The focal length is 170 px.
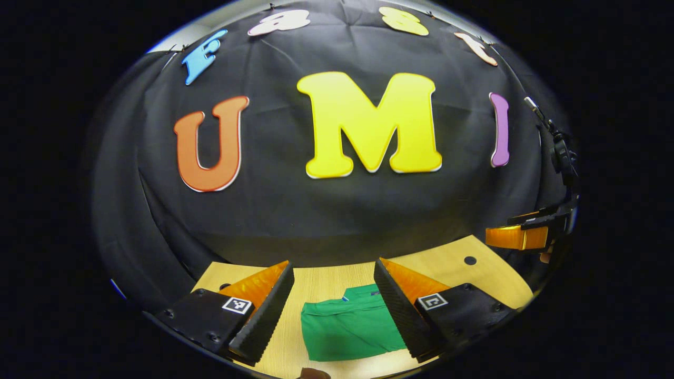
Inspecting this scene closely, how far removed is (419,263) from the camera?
18.37 inches

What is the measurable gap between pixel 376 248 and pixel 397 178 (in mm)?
240

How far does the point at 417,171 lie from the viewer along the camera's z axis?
1.252 feet

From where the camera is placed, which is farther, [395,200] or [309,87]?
[395,200]

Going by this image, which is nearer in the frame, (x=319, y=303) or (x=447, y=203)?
(x=319, y=303)

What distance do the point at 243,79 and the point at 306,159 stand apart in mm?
335

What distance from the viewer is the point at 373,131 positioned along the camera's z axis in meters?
0.35

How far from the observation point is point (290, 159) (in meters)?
0.38

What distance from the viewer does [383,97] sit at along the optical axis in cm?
32.8

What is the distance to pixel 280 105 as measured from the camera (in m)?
0.34

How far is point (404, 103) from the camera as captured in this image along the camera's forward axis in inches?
13.06

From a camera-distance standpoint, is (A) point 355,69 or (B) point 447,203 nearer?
(A) point 355,69

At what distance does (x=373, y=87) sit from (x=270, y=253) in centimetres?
58.0

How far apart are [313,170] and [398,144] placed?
21.0 centimetres

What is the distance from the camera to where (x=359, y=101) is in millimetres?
332

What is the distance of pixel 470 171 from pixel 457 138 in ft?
0.41

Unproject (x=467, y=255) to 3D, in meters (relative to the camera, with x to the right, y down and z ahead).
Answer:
(0.496, 0.263, 0.445)

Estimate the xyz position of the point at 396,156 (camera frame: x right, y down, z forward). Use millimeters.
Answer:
(142, -97, 367)

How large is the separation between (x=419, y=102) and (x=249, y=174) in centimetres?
47.5

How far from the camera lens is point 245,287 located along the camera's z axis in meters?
0.09

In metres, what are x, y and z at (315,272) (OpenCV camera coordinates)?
(-0.062, 0.283, 0.471)
